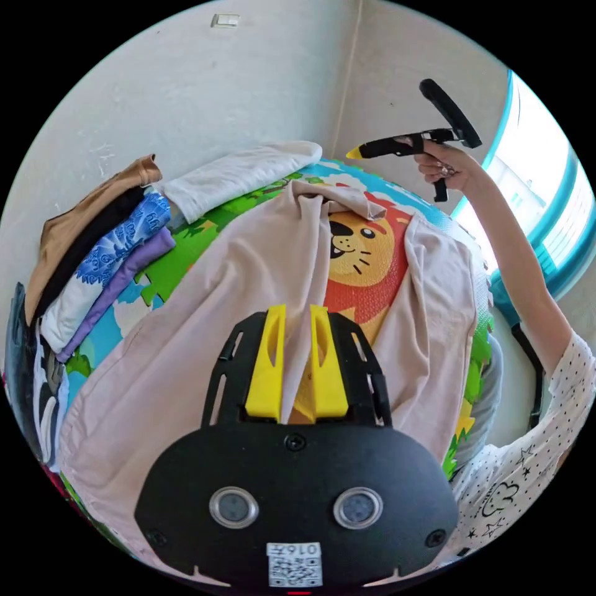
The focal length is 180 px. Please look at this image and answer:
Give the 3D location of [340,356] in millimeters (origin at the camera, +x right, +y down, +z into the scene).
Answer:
(20, 26, 82)

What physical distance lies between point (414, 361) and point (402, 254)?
213mm

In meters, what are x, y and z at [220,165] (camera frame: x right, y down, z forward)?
(-0.242, -0.426, 0.411)

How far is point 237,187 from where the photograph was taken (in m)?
0.35

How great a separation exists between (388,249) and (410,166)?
1288 millimetres

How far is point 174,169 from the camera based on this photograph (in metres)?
0.42

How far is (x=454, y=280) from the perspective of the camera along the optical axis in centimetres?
28.6

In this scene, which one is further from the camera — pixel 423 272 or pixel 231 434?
pixel 423 272

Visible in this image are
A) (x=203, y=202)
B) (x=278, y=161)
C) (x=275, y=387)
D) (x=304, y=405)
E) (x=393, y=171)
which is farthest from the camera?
(x=393, y=171)

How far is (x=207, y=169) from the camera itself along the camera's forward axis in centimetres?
40.8

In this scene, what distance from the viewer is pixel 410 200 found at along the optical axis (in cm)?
44.6

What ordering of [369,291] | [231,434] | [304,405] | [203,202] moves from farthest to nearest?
[203,202] > [369,291] > [304,405] > [231,434]

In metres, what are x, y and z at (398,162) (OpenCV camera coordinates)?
(0.762, -1.073, 0.945)

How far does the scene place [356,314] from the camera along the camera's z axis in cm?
24.8

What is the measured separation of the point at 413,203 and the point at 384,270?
14.62 inches

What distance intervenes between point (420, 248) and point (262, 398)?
39.8 centimetres

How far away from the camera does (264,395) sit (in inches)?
2.57

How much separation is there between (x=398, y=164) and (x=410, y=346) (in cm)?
147.5

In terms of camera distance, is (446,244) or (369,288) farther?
(446,244)

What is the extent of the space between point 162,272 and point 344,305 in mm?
336

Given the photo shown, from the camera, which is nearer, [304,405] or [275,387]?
[275,387]

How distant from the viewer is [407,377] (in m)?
0.20

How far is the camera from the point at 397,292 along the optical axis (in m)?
0.27
